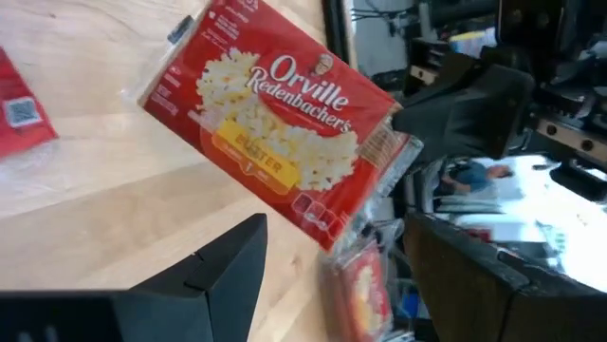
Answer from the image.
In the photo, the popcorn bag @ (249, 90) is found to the left of the gripper.
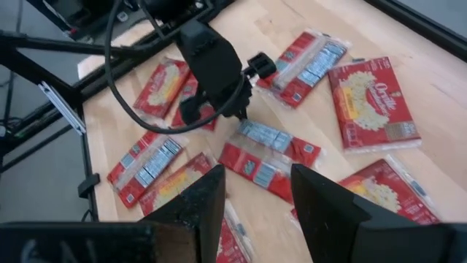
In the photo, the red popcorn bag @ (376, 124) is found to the right of the gripper.
